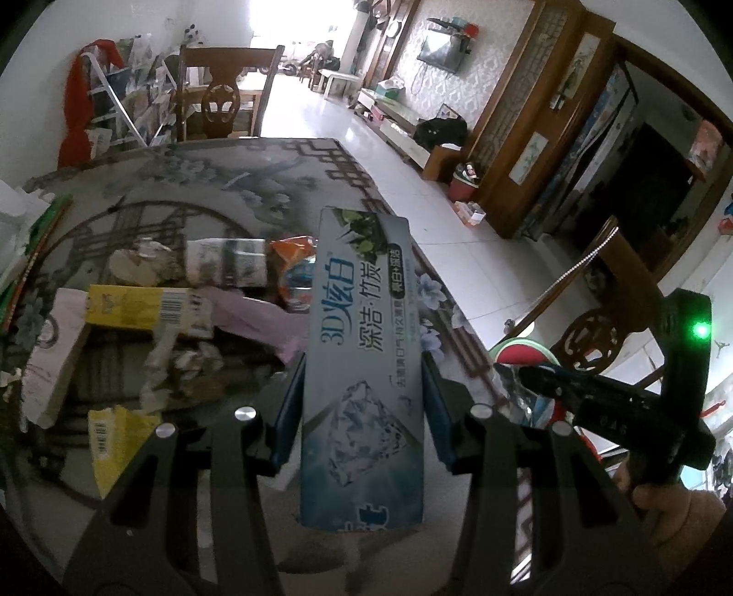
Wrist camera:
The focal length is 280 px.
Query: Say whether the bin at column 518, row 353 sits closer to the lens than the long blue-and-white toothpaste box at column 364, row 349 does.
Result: nope
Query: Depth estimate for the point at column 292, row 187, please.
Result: about 46.4 centimeters
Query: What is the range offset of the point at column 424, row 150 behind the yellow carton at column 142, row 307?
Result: about 222.4 centimeters
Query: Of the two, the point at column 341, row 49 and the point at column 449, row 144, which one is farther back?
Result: the point at column 341, row 49
